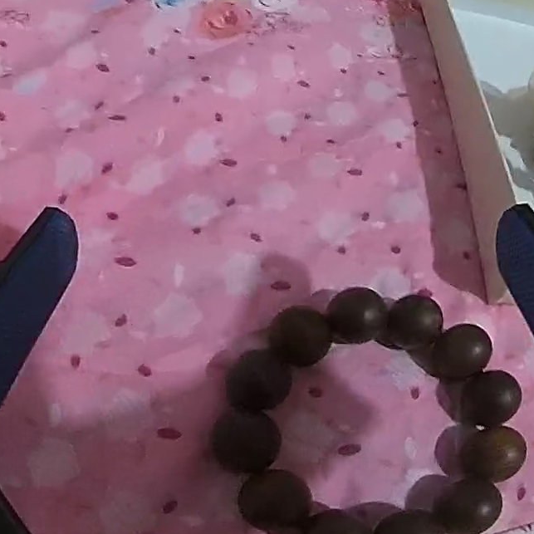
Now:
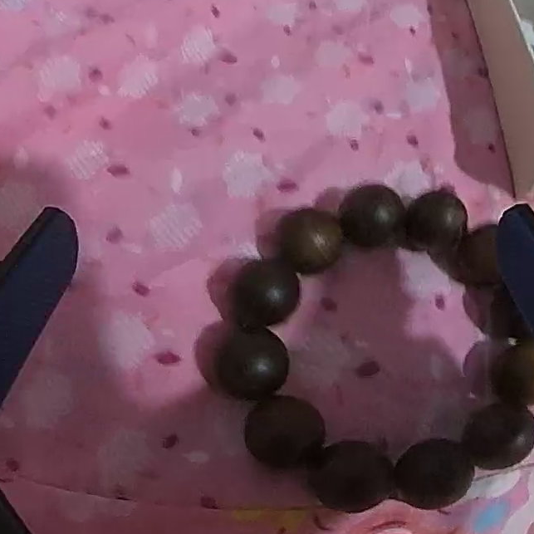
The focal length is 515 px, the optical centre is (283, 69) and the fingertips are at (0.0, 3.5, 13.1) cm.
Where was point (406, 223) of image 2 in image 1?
[388, 323]
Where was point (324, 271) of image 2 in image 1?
[313, 363]
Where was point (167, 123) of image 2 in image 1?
[171, 220]
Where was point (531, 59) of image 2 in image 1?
[506, 174]
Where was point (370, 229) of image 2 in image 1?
[356, 327]
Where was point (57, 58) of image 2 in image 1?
[71, 149]
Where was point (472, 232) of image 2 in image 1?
[447, 331]
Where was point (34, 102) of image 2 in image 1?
[49, 188]
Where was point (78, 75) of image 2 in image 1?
[90, 167]
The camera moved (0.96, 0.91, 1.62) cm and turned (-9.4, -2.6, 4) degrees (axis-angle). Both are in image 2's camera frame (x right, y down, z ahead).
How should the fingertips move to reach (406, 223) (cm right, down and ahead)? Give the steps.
Match in image 1: (388, 323)
Lens distortion: too large to triangulate
Depth ≈ 14.0 cm
Right of the camera ≈ 3.5 cm
Down from the camera ≈ 4.4 cm
Offset = (right, down, depth) − fingertips = (3.5, 4.4, 14.0) − (0.0, 3.5, 13.1) = (3.5, 0.9, 0.9) cm
Would closing now pinch that exact spot? maybe
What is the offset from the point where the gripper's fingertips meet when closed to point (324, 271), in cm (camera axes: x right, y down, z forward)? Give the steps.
Match in image 1: (313, 363)
Lens distortion: too large to triangulate
Depth ≈ 13.4 cm
Right of the camera ≈ 1.1 cm
Down from the camera ≈ 5.6 cm
Offset = (right, down, depth) − fingertips = (1.1, 5.6, 13.4) − (0.0, 3.5, 13.1) = (1.1, 2.1, 0.3) cm
Would closing now pinch that exact spot? no
